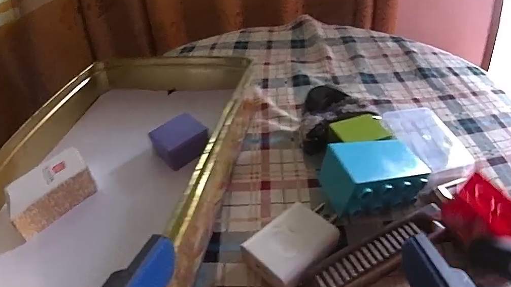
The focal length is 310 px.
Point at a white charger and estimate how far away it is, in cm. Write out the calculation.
Pixel: (292, 253)
Edge pixels: (269, 222), (313, 267)
Span in the image = √((313 − 269)² + (267 − 222)²) = 63 px
True span ≈ 3.6 cm
Distance from the camera = focal length × true span ÷ span in the image = 310 × 3.6 ÷ 63 = 17.7 cm
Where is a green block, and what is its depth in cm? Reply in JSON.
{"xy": [360, 129], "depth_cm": 22.9}
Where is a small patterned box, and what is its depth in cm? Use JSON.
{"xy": [50, 192], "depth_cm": 17.7}
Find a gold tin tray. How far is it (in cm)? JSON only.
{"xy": [205, 172], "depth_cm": 17.4}
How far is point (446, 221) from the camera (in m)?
0.137
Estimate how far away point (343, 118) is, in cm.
24.4
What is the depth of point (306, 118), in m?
0.249
